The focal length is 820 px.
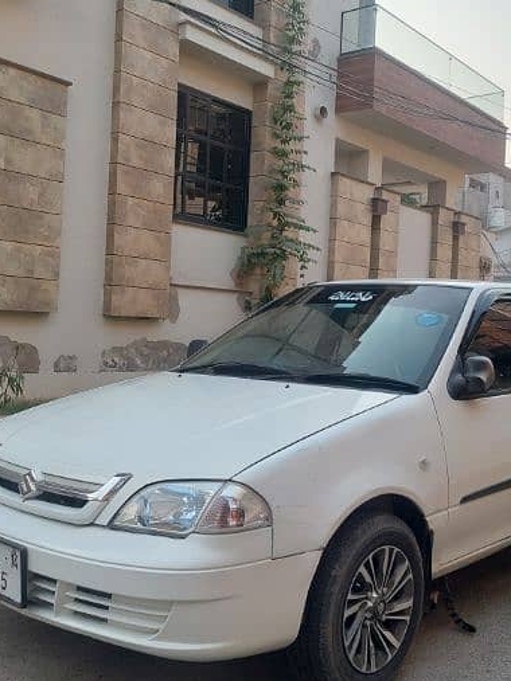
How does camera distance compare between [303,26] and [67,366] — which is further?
[303,26]

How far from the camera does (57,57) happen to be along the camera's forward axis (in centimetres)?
1013

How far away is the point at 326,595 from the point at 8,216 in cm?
759

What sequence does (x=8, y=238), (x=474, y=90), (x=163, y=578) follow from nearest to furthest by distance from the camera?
(x=163, y=578), (x=8, y=238), (x=474, y=90)

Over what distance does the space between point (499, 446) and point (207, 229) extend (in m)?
9.15

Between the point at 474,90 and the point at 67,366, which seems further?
the point at 474,90

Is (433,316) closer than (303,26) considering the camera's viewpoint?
Yes

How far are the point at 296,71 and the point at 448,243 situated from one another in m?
6.27

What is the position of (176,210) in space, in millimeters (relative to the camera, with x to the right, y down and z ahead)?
(-1147, -1917, 12129)

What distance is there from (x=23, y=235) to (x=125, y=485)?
7.33 meters

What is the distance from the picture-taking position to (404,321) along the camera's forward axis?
13.1 ft

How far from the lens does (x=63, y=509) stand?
2918 mm

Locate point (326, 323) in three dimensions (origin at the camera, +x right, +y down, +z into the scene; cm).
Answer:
(37, -9, 424)

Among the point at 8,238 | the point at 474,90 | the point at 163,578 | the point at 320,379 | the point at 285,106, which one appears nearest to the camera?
the point at 163,578

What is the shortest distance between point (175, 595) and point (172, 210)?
373 inches

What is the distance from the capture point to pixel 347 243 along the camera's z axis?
1484cm

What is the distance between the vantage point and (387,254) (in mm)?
15886

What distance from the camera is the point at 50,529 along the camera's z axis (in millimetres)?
2905

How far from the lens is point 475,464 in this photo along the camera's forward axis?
359cm

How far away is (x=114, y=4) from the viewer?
10.8m

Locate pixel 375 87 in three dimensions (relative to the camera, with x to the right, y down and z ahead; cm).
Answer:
(210, -441, 1412)

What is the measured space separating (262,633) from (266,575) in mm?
194

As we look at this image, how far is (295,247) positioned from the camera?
1325 cm
